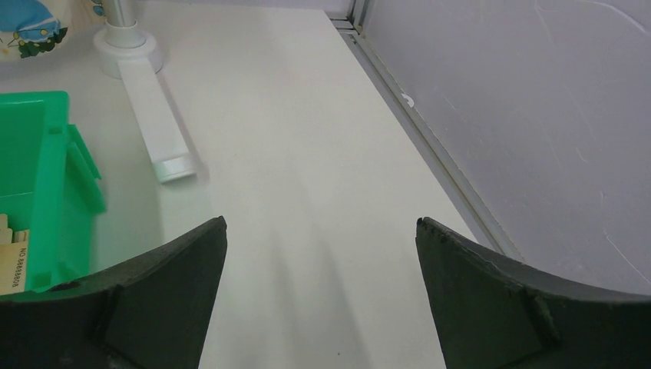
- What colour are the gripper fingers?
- Black
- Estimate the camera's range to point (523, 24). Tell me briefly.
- The depth is 11.9 inches.
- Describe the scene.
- Two dark gripper fingers reach in over a mostly empty white table. On the left there is a green bin with some light wooden-looking pieces inside, near a white stand and part of a patterned cloth. A plain pale panel runs along the right side.
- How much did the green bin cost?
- Can't tell from the photo.
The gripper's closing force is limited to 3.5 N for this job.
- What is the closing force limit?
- The closing force limit is 3.5 N.
